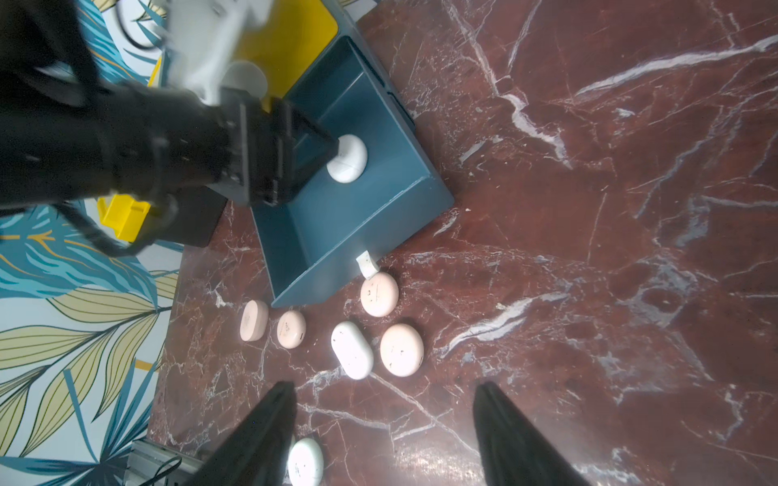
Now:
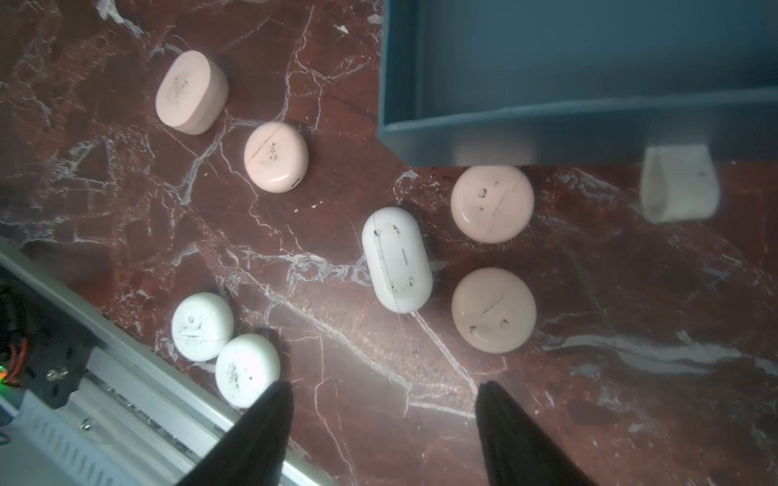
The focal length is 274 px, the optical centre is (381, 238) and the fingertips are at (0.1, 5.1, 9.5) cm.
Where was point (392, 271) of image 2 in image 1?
[344, 356]
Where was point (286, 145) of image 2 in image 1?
[291, 320]
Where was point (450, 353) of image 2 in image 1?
[400, 390]
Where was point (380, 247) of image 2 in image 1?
[336, 347]
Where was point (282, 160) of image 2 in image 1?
[291, 328]
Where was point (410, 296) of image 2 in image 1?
[358, 364]
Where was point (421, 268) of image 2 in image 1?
[361, 346]
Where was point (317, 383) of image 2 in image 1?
[344, 456]
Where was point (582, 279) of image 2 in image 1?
[440, 305]
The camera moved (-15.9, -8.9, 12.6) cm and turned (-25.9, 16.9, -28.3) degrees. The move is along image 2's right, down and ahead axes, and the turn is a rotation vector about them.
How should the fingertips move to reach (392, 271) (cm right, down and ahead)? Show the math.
Same point in image 1: (344, 356)
Lens distortion: small
Corrected for the turn = (344, 356) rotated by (25.9, -16.9, 28.3) degrees = (239, 182)
Shift in x = 239 − 392 = -153 px
Pixels from centre = 239 − 381 = -142 px
Depth = (focal length × move right − pixels from centre × move ahead) ÷ shift = (274 × (-15.9) − (-142) × 12.6) ÷ (-153) = (-4356.6 − (-1789.2)) ÷ (-153) = -2567.4 ÷ (-153) = 16.8 cm
Right of the camera = (x − centre x) × depth ÷ focal length = (392 − 381) × 16.8 ÷ 274 = 0.7 cm
Down from the camera = (y − centre y) × depth ÷ focal length = (271 − 238) × 16.8 ÷ 274 = 2.0 cm
From the fingertips = (right, down, depth) − fingertips = (0.7, 2.0, 16.8) − (0.1, 5.1, 9.5) = (0.6, -3.1, 7.3) cm
Would the fingertips close on that exact spot? no
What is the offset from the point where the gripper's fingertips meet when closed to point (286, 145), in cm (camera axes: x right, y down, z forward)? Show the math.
Same point in image 1: (291, 320)
Lens distortion: small
Corrected for the turn = (291, 320) rotated by (25.9, -16.9, 28.3) degrees = (187, 116)
Shift in x = 187 − 286 = -99 px
Pixels from centre = 187 − 381 = -194 px
Depth = (focal length × move right − pixels from centre × move ahead) ÷ shift = (274 × (-15.9) − (-194) × 12.6) ÷ (-99) = (-4356.6 − (-2444.4)) ÷ (-99) = -1912.2 ÷ (-99) = 19.3 cm
Right of the camera ≈ -6.7 cm
Down from the camera ≈ -6.2 cm
From the fingertips = (right, down, depth) − fingertips = (-6.7, -6.2, 19.3) − (0.1, 5.1, 9.5) = (-6.8, -11.3, 9.8) cm
Would the fingertips close on that exact spot? no
